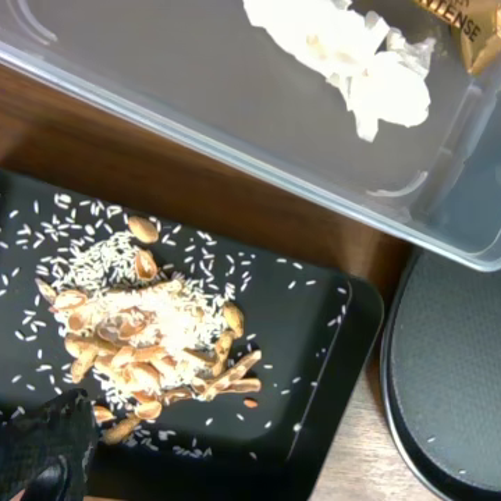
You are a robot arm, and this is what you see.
How much do the fingers need to go left or right to get in line with the brown-and-gold wrapper at column 486, row 22 in m?
Taken left-right from the claw, the brown-and-gold wrapper at column 486, row 22 is located 0.105 m to the right.
What's the remaining forward stroke to the brown-and-gold wrapper at column 486, row 22 in m?
Along the gripper's pointing direction, the brown-and-gold wrapper at column 486, row 22 lies ahead of the fingertips by 0.244 m.
